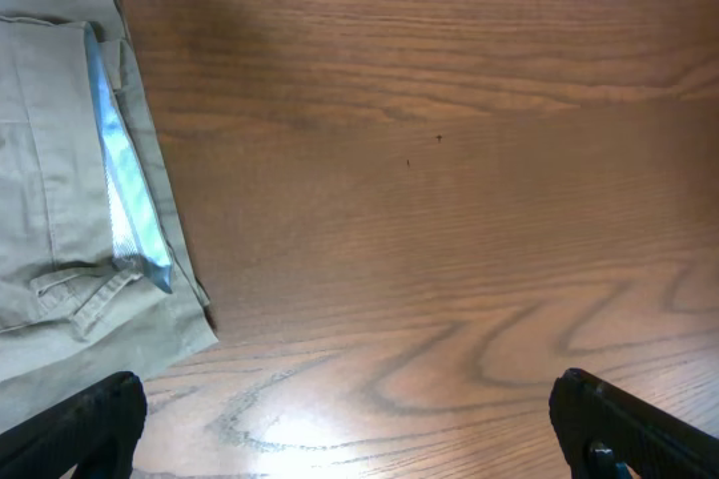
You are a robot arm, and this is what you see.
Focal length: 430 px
[request] Tell the distance of the fingers tips to the grey cloth at pixel column 140, row 327. Answer in a sentence.
[reply] I'd put it at 230 millimeters.
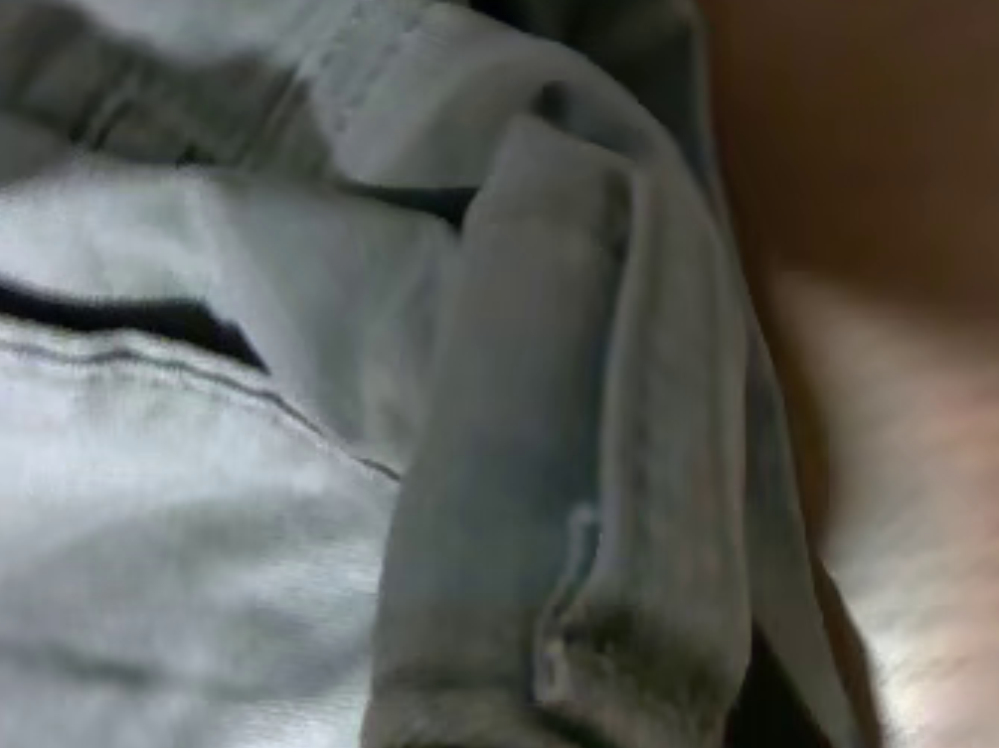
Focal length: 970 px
[request] Tell the distance of the fingers tips to the grey cloth at pixel column 237, row 457. Answer in a sentence.
[reply] I'd put it at 110 millimeters.
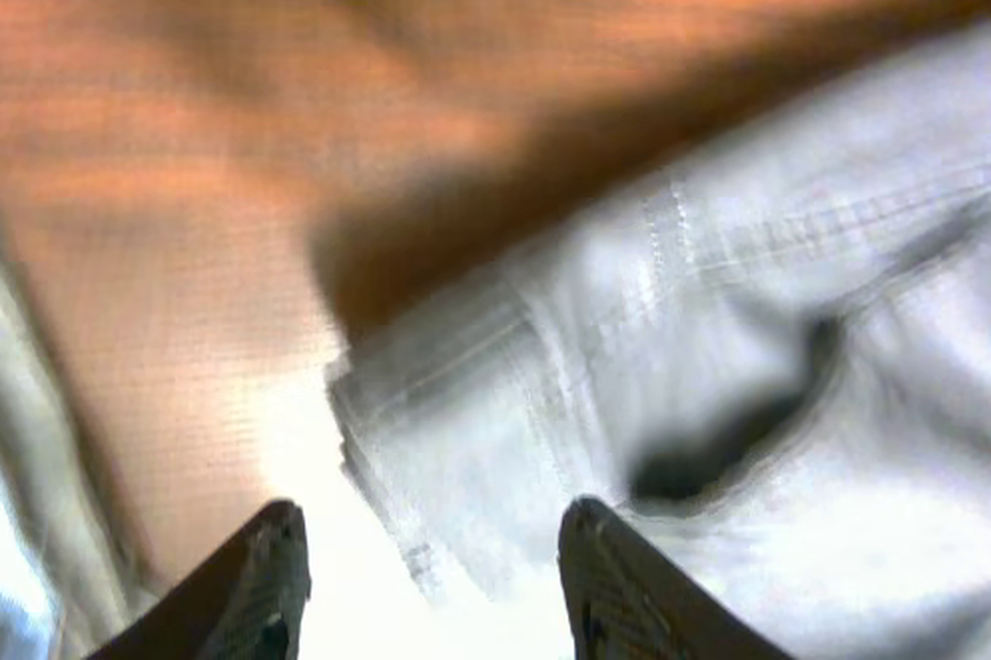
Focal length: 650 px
[request] Tell the distance of the fingers tips to the grey cloth at pixel column 818, row 278. Answer in a sentence.
[reply] I'd put it at 161 millimeters.
